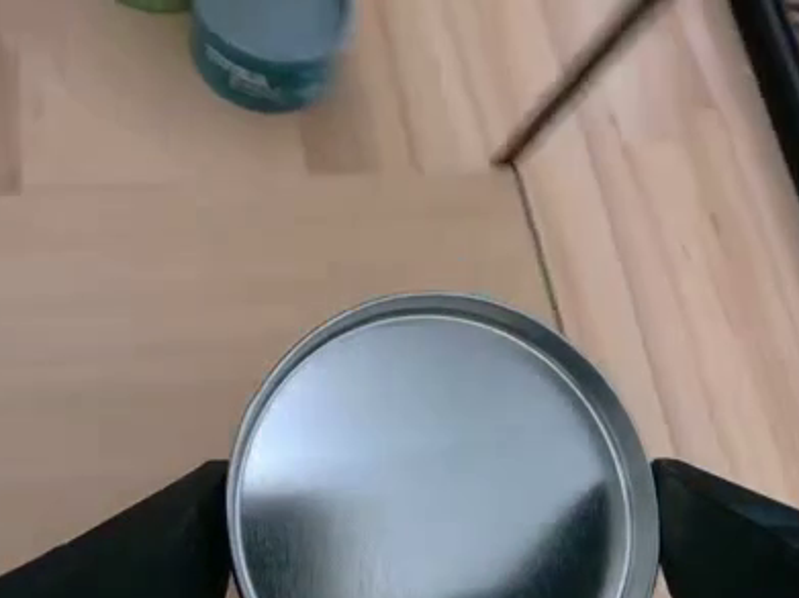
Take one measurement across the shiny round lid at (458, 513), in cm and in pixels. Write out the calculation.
True size ~ 6.4 cm
Endpoints: (229, 513), (654, 513)
Size in the image = 654 - 229 = 425 px
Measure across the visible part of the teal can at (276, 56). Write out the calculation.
True size ~ 5.6 cm
Endpoints: (195, 56), (336, 56)
Size in the image = 336 - 195 = 141 px
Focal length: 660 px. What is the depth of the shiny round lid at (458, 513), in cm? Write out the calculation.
Depth = focal length * true size / size in the image = 660 * 6.4 / 425 = 9.9 cm
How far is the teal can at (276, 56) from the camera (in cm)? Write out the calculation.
Depth = focal length * true size / size in the image = 660 * 5.6 / 141 = 26.2 cm
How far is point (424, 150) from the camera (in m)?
0.305
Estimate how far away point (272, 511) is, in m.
0.096
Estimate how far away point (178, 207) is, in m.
0.216
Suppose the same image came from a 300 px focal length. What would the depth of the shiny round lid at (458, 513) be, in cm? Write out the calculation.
Depth = focal length * true size / size in the image = 300 * 6.4 / 425 = 4.5 cm
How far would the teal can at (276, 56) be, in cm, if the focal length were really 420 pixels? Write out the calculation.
Depth = focal length * true size / size in the image = 420 * 5.6 / 141 = 16.7 cm
